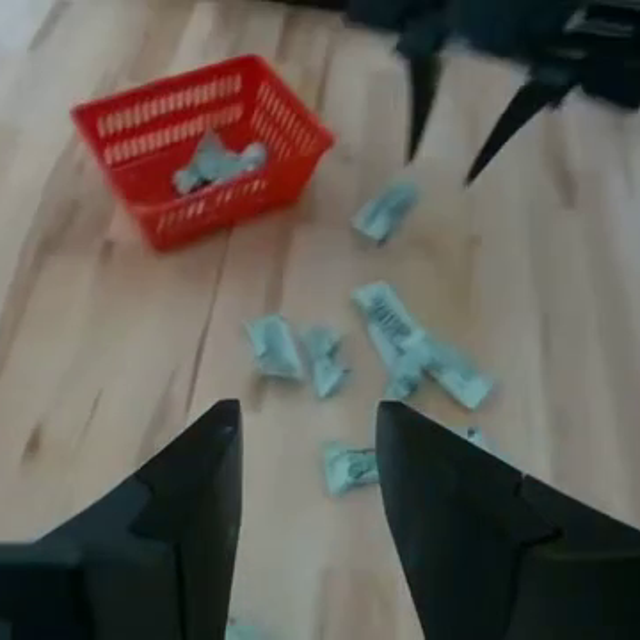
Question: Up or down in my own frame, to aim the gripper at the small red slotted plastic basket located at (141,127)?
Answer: Up

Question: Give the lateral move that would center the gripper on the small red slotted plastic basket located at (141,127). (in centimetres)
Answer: Left by 9.9cm

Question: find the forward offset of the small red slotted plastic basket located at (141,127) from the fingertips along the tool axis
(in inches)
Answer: Approximately 14.0in

